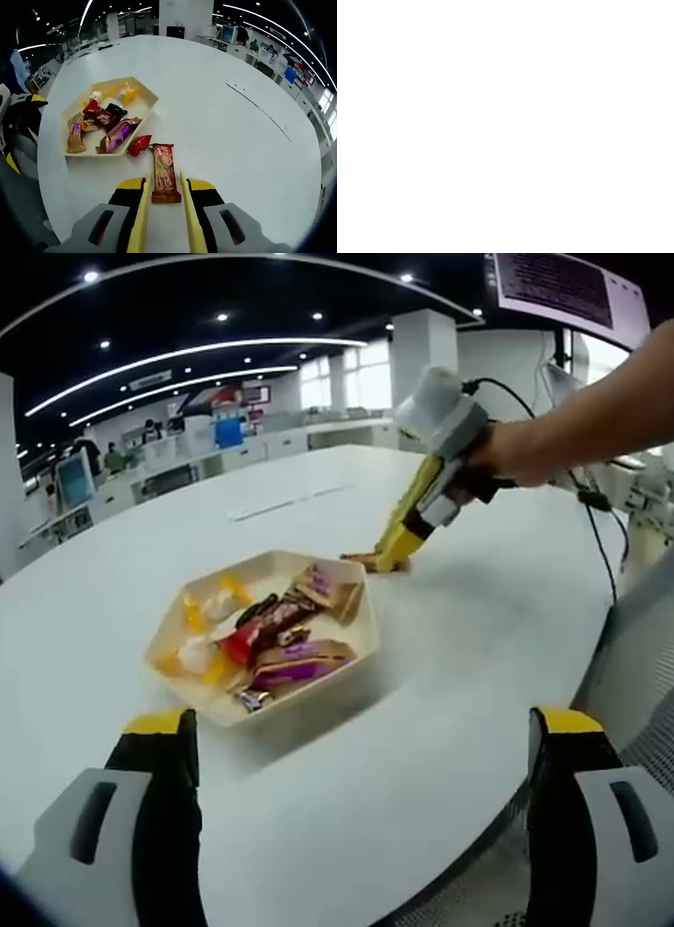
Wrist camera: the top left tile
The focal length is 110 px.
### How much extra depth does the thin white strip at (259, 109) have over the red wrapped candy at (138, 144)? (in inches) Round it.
Approx. 4 in.

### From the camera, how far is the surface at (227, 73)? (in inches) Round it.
Approx. 15 in.

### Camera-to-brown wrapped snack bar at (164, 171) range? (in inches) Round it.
Approx. 6 in.

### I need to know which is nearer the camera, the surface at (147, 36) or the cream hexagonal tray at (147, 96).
The cream hexagonal tray at (147, 96).

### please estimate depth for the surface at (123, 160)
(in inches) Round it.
Approx. 6 in.

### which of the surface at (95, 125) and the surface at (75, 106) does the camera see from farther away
The surface at (75, 106).

